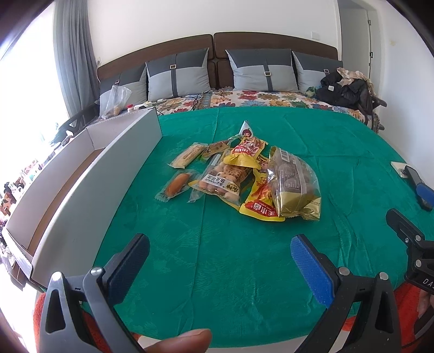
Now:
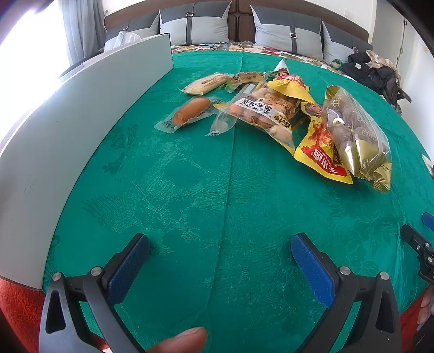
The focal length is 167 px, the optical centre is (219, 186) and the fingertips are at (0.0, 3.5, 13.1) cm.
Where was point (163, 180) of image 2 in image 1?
[163, 232]
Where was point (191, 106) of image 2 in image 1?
[176, 182]
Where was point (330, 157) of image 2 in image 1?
[269, 205]
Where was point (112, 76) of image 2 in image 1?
[119, 159]
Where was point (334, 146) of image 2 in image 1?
[272, 196]
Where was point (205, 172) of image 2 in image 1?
[187, 226]
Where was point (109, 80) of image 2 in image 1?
[117, 162]
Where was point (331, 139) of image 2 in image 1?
[270, 191]
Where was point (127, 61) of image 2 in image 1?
[127, 145]
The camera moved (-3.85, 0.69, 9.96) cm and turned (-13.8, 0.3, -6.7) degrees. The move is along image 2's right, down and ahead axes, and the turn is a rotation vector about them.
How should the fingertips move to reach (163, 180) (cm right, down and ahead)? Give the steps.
Match in image 1: (163, 232)
Lens distortion: small
With the camera's turn undone = (163, 232) rotated by (13.8, -0.3, 6.7) degrees = (161, 184)
Parallax in y = 184 - 180 = 4 px, too small to triangulate
Depth ≈ 13.6 cm
Right of the camera = (x - centre x) · depth / focal length = (163 - 219) · 13.6 / 167 = -4.6 cm
Down from the camera = (y - centre y) · depth / focal length = (180 - 186) · 13.6 / 167 = -0.5 cm
Offset = (right, down, depth) - fingertips = (-4.6, -0.5, 13.6) - (0.0, 3.5, 13.1) = (-4.6, -4.0, 0.5) cm
Between the fingers? no
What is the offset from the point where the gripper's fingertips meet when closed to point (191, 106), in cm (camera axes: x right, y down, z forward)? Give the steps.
Match in image 1: (176, 182)
Lens distortion: too large to triangulate
Depth ≈ 17.0 cm
Right of the camera ≈ -3.1 cm
Down from the camera ≈ -8.9 cm
Offset = (right, down, depth) - fingertips = (-3.1, -8.9, 17.0) - (0.0, 3.5, 13.1) = (-3.1, -12.4, 3.9) cm
Between the fingers? no
